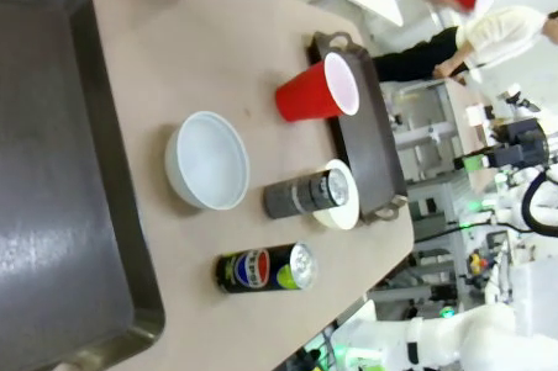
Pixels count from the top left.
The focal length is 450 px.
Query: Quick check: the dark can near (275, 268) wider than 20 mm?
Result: Yes.
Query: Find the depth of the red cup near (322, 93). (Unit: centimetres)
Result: Approximately 62.5 cm.
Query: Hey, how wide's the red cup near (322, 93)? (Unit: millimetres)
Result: Approximately 83 mm.
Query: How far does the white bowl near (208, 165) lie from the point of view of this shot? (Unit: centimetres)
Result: Approximately 55.0 cm.
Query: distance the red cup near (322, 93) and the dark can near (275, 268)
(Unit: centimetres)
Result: Approximately 29.6 cm.
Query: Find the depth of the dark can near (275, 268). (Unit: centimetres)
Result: Approximately 47.1 cm.
